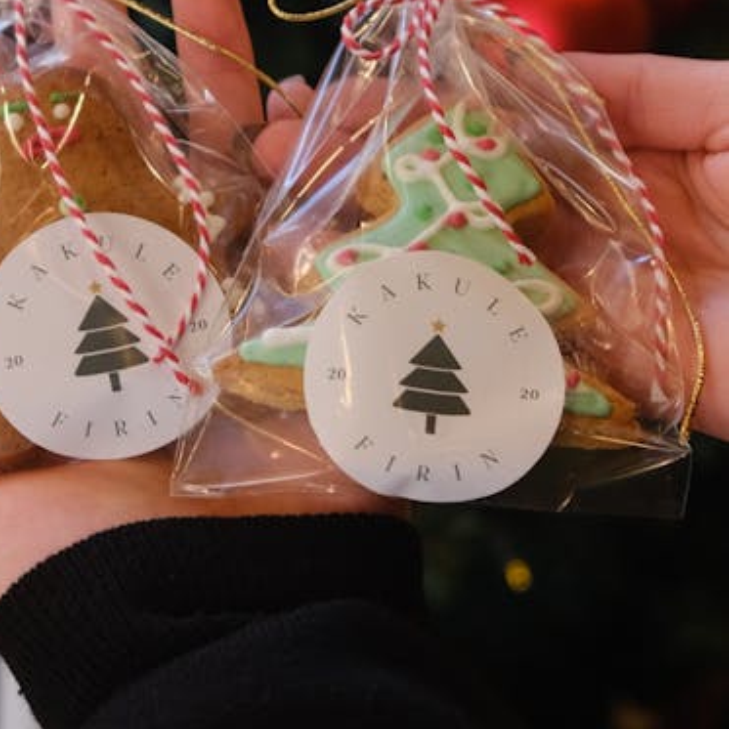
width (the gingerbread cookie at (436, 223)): 8.0 centimetres
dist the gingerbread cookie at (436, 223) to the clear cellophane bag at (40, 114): 9.1 centimetres
